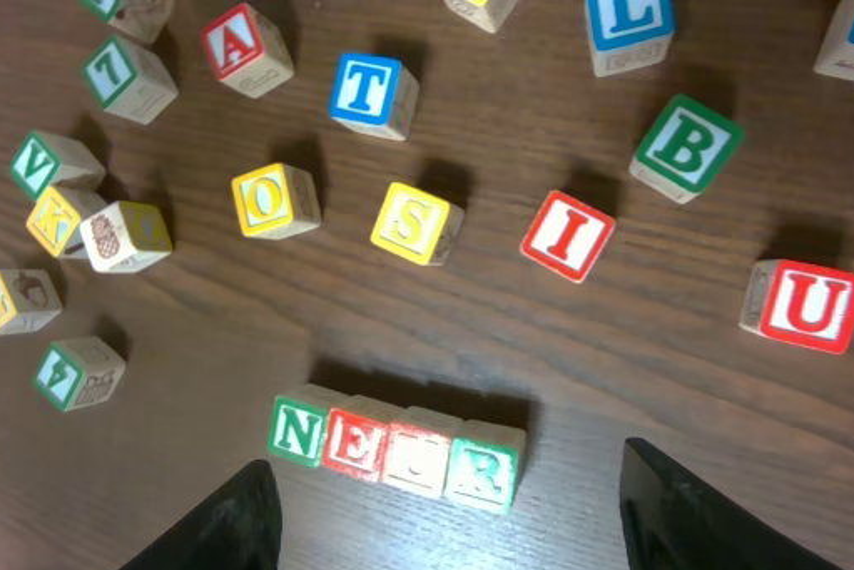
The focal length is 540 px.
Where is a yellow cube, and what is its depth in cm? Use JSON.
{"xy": [416, 226], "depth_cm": 24.3}
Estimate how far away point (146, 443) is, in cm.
32.8
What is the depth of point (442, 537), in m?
0.277
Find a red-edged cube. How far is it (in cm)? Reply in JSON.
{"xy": [803, 298], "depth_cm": 20.1}
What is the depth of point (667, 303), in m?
0.242
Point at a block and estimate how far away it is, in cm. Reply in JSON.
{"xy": [569, 233], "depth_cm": 22.4}
